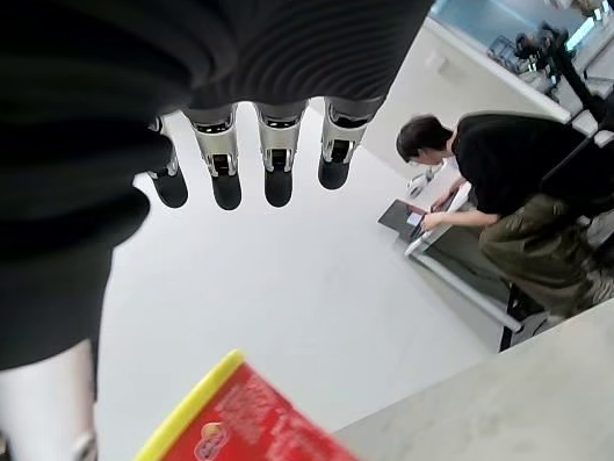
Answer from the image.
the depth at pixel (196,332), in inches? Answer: 36.5in
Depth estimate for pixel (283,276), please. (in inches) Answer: 46.1in
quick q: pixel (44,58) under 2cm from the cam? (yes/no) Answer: no
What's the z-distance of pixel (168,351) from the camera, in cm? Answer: 86.9cm
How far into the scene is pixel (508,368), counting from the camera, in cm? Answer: 39.7cm
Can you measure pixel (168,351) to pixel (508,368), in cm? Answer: 74.0cm
